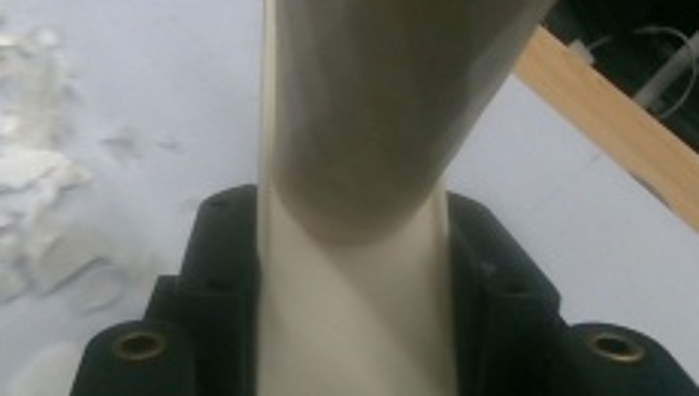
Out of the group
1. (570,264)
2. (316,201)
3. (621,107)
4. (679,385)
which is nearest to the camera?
(679,385)

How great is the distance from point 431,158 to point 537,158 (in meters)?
0.277

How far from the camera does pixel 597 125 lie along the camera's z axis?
41.1cm

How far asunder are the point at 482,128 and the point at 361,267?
10.54 inches

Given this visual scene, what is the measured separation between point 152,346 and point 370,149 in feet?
0.113

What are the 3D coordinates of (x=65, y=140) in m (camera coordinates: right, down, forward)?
(-0.113, -0.023, 0.252)

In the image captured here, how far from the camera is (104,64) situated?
0.283 metres

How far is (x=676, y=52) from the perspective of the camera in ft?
5.115

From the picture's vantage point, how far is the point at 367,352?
0.086m

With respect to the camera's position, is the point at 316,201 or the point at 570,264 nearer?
the point at 316,201

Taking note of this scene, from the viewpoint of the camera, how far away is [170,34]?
310 mm

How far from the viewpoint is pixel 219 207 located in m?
0.102

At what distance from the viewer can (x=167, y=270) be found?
0.765ft

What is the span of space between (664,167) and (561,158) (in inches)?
3.74

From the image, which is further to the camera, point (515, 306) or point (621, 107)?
point (621, 107)

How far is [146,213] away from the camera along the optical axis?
0.805 feet

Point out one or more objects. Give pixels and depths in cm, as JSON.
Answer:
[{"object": "brush", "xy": [355, 315], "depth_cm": 8.8}]

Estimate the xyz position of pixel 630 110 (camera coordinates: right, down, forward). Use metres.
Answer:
(0.176, -0.055, 0.438)
